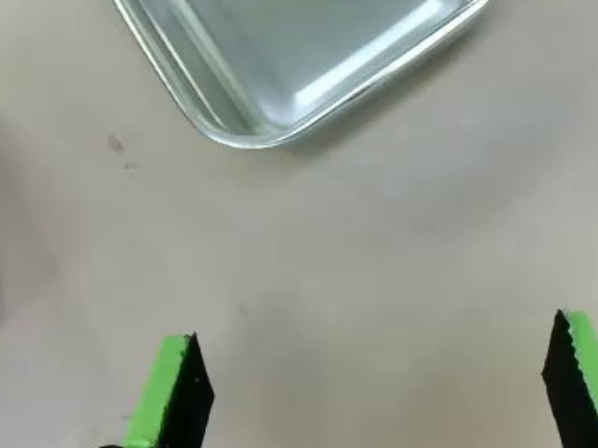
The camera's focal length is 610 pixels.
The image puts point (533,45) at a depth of 22.3cm.
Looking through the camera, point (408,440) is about 23.4cm away.
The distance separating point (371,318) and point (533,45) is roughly 12.7cm.
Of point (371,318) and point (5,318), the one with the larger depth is point (5,318).
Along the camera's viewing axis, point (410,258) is 23.4cm out.
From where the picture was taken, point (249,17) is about 24.6cm away.
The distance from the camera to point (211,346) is 25.3cm.
